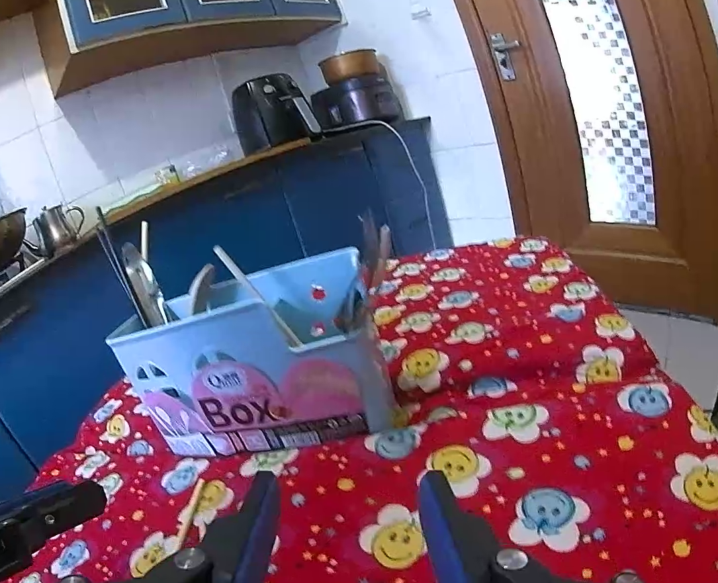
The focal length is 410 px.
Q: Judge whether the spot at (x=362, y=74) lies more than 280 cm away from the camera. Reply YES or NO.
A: NO.
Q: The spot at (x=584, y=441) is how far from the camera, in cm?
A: Estimated at 19.1 cm.
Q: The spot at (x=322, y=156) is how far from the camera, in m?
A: Somewhere near 1.154 m.
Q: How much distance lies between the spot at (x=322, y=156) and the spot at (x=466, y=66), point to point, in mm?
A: That's roughly 688 mm.
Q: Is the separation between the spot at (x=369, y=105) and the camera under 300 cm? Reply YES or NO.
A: YES.
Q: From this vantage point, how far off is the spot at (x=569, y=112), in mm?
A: 1177 mm.
